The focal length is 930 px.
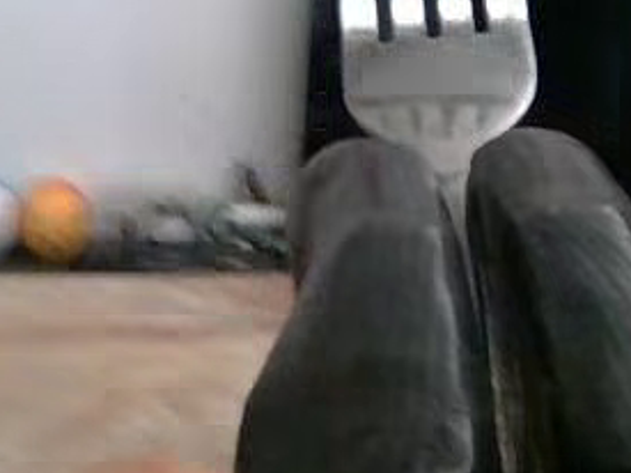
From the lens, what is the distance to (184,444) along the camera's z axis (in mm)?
514

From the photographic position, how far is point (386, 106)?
115 mm

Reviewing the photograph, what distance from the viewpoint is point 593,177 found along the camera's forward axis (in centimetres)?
8.1

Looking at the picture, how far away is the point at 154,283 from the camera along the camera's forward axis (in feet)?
2.736

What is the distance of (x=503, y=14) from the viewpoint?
115mm

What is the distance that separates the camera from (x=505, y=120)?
11.2 centimetres

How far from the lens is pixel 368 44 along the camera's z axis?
0.387ft

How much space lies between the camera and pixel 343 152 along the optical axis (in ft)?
0.310

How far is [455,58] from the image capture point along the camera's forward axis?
0.116 meters
